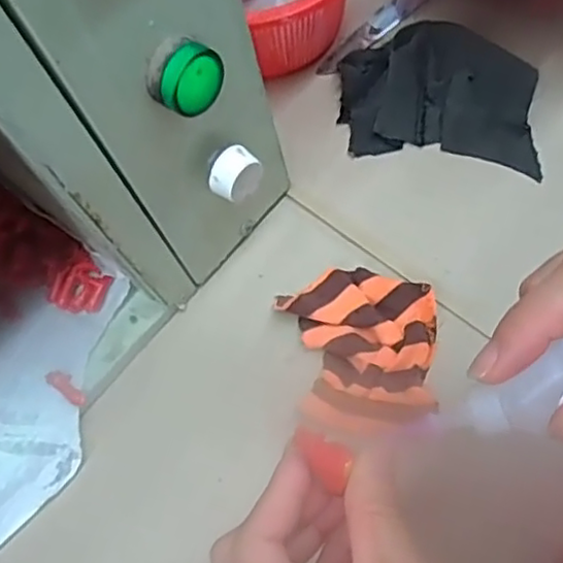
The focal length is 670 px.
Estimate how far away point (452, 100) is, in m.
0.41
